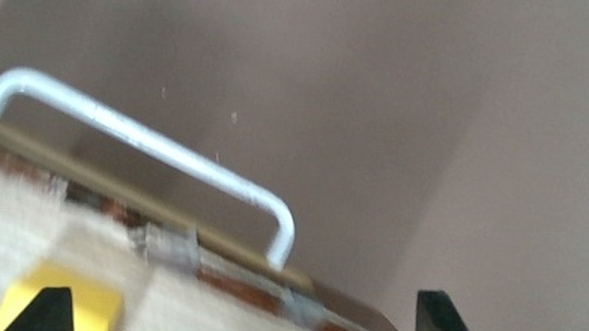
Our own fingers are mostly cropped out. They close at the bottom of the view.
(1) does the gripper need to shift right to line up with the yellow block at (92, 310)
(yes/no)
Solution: no
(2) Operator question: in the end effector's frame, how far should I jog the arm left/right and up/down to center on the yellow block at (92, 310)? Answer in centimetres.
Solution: It's 8.4 cm left and 5.3 cm down.
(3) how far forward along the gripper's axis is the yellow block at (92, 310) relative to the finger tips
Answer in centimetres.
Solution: Around 12.0 cm to go.
